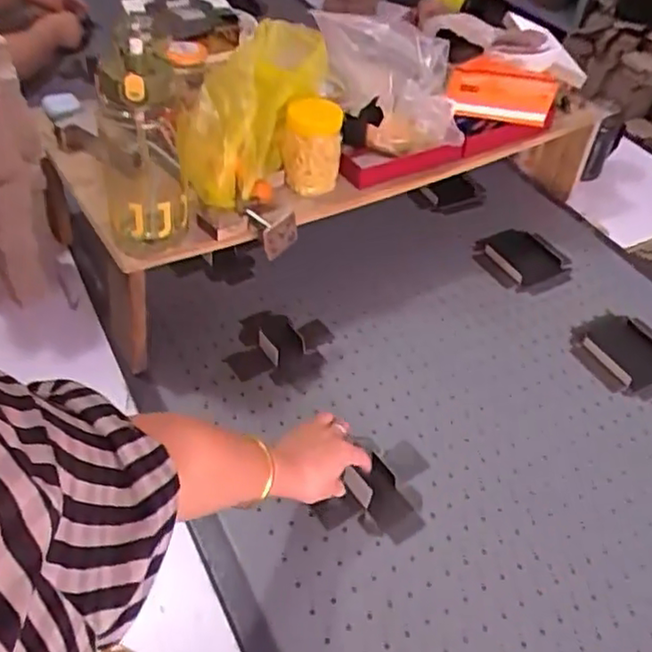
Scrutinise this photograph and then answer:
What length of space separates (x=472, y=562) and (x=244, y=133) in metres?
0.59

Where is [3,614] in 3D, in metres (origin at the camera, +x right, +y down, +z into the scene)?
(-0.102, 0.091, 0.208)

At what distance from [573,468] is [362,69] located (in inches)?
26.02

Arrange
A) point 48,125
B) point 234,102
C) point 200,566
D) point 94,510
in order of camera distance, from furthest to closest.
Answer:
point 48,125 > point 234,102 > point 200,566 > point 94,510

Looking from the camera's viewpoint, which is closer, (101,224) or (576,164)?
(101,224)

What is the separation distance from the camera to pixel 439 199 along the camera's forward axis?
4.066ft

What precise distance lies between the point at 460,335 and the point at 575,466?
250 mm

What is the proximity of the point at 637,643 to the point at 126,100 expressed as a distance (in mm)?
760

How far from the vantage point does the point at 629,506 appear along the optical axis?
0.78m

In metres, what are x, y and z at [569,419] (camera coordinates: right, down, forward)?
(0.320, 0.122, 0.860)

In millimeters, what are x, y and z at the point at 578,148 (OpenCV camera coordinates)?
(453, -319, 1177)

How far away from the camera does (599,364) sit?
3.092ft

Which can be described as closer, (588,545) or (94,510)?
(94,510)

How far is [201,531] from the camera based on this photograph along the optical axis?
2.335 feet

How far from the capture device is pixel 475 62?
3.180 feet

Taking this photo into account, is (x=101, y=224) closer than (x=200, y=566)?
No

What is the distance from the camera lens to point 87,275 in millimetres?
1078

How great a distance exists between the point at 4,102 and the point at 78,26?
1330 mm

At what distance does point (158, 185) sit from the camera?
91.4cm

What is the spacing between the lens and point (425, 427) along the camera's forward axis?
841mm

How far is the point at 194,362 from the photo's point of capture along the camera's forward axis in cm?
90.4

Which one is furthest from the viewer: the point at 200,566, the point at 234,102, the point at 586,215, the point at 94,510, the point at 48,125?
the point at 586,215

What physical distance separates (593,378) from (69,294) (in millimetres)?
806
